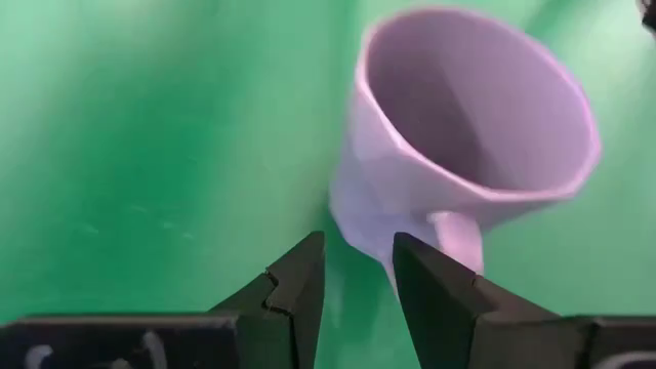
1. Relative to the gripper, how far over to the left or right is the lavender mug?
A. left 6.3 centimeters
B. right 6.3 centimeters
B
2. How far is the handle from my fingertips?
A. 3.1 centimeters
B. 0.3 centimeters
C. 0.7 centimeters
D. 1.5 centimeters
A
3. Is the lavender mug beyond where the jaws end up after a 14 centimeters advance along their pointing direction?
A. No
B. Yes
A
